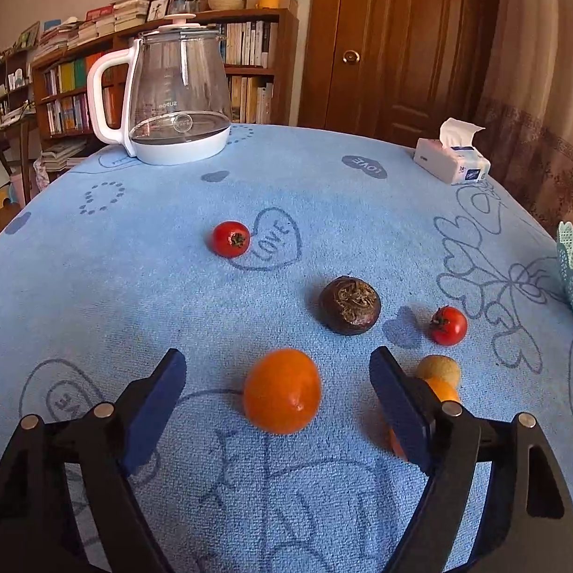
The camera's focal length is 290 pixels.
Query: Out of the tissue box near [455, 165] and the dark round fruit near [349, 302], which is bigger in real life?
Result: the tissue box
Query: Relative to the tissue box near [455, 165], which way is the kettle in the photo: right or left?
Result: left
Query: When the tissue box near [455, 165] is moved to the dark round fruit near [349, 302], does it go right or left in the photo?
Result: left
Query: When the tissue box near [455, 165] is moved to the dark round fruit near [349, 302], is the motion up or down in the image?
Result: down
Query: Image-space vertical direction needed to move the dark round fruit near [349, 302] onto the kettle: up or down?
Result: up
